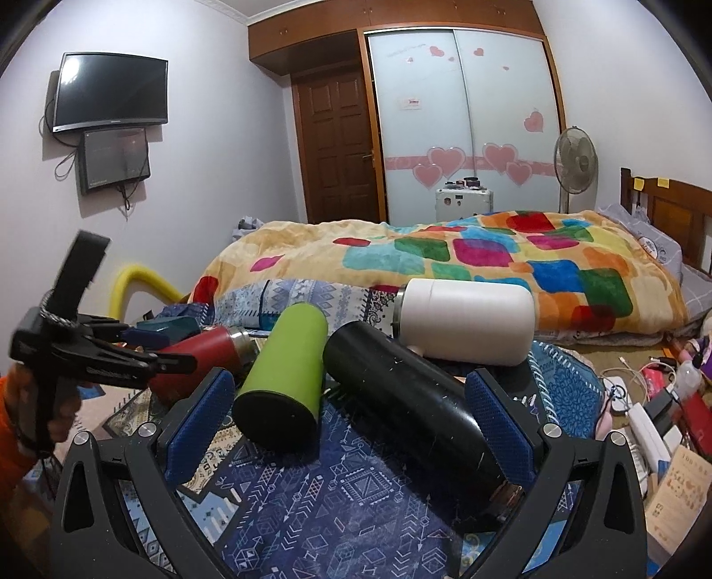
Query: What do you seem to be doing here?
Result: I seem to be handling or sorting the cylindrical containers lying on the patterned cloth.
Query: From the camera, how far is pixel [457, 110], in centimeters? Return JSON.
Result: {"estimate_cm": 156.8}
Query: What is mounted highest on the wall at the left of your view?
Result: It is a flat-screen TV.
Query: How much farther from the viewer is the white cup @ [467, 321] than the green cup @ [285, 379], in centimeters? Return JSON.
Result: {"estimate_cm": 4.4}
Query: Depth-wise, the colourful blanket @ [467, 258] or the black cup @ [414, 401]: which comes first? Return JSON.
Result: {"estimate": "black cup"}
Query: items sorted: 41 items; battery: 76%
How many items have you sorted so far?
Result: 41 items
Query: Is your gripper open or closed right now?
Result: It's open.
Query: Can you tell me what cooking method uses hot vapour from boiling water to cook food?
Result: Steaming
